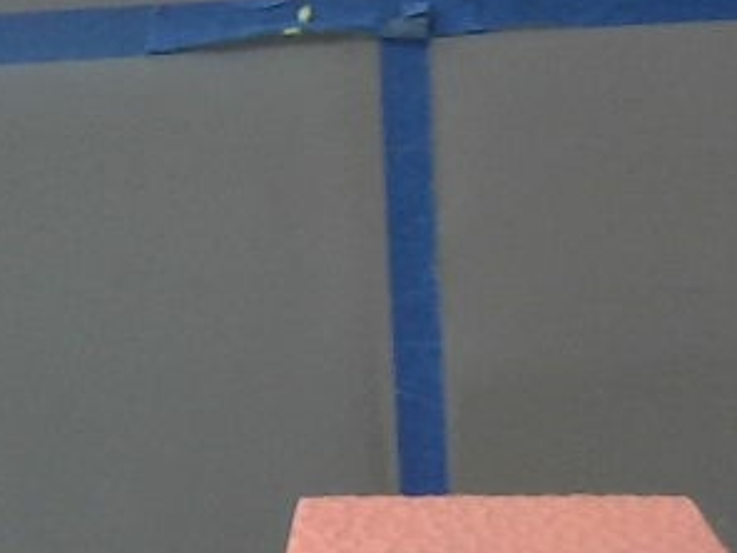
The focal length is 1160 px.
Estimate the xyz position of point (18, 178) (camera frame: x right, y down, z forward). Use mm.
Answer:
(-69, -19, 234)

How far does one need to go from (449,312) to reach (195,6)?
7.7 centimetres

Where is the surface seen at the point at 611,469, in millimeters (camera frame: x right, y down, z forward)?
(47, 38, 222)

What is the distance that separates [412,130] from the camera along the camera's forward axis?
0.740 ft

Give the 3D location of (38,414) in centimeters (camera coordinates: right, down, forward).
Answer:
(-6.6, 2.8, 23.4)

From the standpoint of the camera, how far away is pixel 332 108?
0.23m

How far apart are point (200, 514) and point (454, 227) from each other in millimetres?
76

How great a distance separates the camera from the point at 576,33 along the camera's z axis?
0.22m

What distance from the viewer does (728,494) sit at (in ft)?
0.72

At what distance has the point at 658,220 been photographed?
22.1 centimetres

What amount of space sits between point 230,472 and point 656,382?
8.6 cm

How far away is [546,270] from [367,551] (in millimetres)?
86

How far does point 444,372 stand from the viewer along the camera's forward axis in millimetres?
225

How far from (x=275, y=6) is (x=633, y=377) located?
3.92 inches

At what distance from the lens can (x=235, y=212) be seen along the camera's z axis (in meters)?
0.23

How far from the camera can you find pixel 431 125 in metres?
0.23

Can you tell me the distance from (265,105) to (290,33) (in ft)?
0.05

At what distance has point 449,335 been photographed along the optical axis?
0.738 ft
